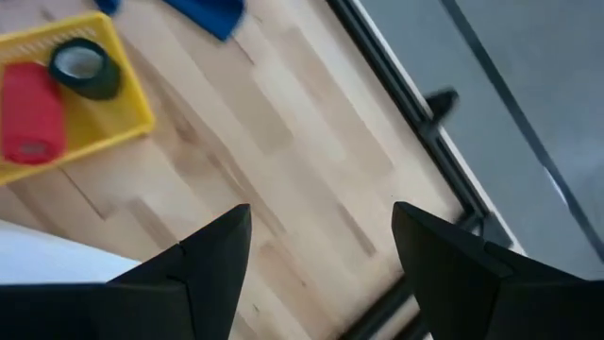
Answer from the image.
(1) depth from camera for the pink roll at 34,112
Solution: 25 cm.
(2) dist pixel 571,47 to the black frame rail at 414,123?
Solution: 174 cm.
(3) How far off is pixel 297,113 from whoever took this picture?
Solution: 38 cm.
